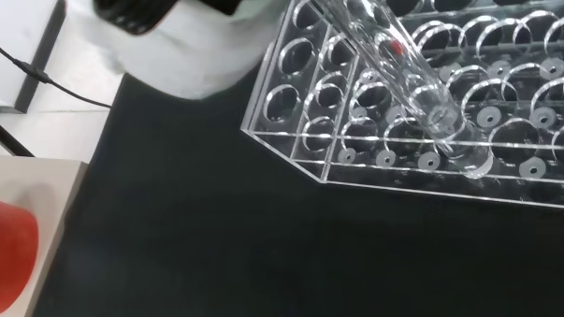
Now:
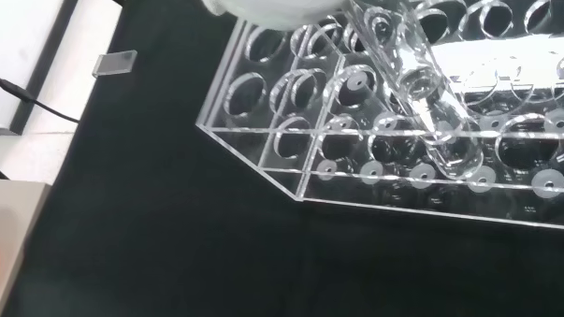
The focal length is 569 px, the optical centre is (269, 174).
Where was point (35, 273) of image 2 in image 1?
[76, 243]
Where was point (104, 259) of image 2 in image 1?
[142, 231]
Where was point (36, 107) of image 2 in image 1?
[42, 86]
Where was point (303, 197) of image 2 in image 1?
[326, 180]
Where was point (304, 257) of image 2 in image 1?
[324, 230]
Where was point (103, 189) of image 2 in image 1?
[139, 169]
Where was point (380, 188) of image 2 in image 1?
[392, 175]
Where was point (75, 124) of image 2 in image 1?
[79, 104]
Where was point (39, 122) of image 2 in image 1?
[45, 101]
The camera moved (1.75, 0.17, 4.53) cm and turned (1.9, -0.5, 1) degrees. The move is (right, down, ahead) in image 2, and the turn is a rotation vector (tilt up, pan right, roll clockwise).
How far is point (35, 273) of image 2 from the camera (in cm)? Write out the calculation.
Same point in image 1: (76, 243)
Lens distortion: small
Corrected for the turn = (76, 243) rotated by (-1.9, 0.5, -1) degrees = (82, 265)
Shift in x = 82 − 35 = 47 px
Pixels from centre = 82 − 269 = -187 px
Depth = (focal length × move right − pixels from centre × move ahead) / shift = (569 × 1.75 − (-187) × 4.53) / 47 = (995.75 − (-847.11)) / 47 = 1842.86 / 47 = 39.2 cm
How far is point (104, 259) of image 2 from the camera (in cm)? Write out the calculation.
Same point in image 1: (142, 231)
Lens distortion: small
Corrected for the turn = (142, 231) rotated by (-1.9, 0.5, -1) degrees = (148, 252)
Shift in x = 148 − 104 = 44 px
Pixels from centre = 148 − 269 = -121 px
Depth = (focal length × move right − pixels from centre × move ahead) / shift = (569 × 1.75 − (-121) × 4.53) / 44 = (995.75 − (-548.13)) / 44 = 1543.88 / 44 = 35.1 cm
